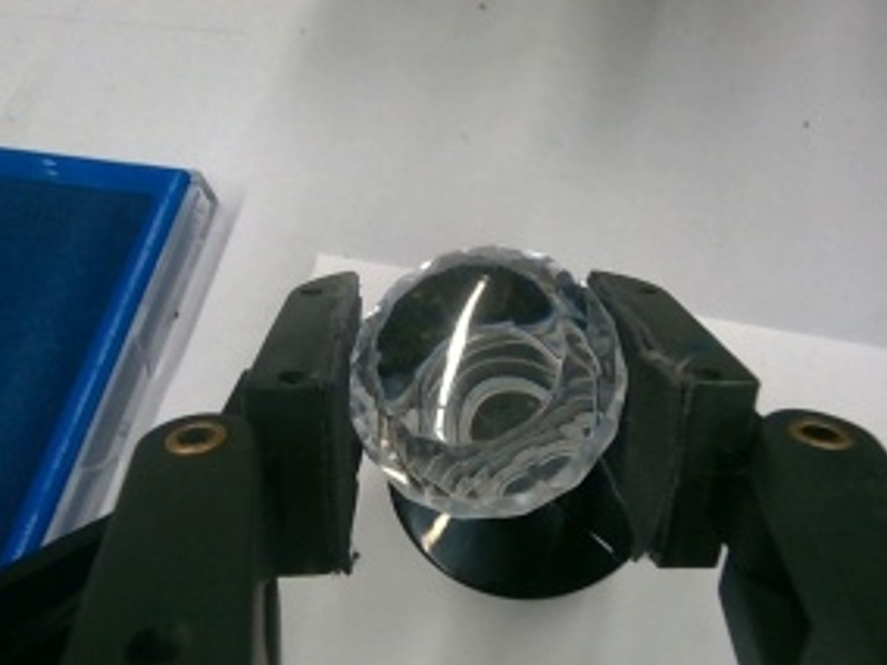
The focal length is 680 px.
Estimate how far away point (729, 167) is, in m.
0.182
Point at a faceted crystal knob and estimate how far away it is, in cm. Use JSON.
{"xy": [532, 354], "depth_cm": 8.5}
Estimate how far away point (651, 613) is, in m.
0.146
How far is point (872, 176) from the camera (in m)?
0.176
